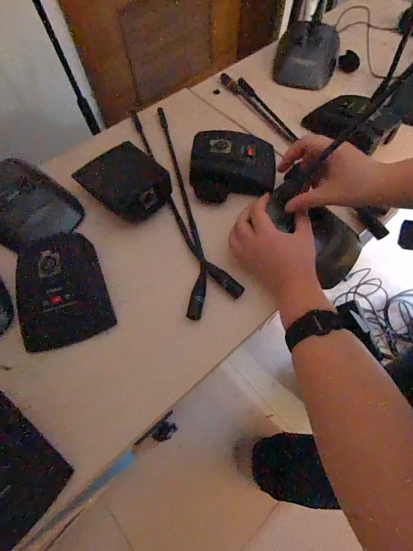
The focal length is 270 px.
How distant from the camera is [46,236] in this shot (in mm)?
400

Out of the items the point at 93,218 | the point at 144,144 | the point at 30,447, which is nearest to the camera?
the point at 30,447

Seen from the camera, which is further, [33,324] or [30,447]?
[33,324]

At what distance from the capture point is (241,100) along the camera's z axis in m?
0.52

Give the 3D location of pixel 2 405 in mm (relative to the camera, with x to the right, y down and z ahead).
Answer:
(-225, 144, 299)

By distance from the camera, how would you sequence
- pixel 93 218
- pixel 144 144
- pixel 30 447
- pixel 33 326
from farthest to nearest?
pixel 144 144, pixel 93 218, pixel 33 326, pixel 30 447

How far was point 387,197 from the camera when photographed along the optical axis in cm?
31.2

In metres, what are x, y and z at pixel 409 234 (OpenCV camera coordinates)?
(0.235, -0.048, 0.314)

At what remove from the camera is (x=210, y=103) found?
530mm

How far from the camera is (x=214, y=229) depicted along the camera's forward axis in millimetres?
392

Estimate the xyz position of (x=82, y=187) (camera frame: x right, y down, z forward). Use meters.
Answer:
(-0.191, -0.135, 0.417)

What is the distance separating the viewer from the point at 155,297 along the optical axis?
35.9 centimetres

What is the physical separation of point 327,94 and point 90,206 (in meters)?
0.50

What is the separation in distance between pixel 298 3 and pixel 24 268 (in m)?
0.73

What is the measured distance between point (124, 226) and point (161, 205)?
0.07 metres

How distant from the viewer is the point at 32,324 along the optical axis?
1.119 feet

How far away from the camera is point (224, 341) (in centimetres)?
33.6

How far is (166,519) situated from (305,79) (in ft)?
2.35

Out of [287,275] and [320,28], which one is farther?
[320,28]

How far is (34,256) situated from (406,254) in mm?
483

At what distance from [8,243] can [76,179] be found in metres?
0.14

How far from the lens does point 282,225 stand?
1.122 ft

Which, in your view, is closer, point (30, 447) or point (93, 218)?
point (30, 447)
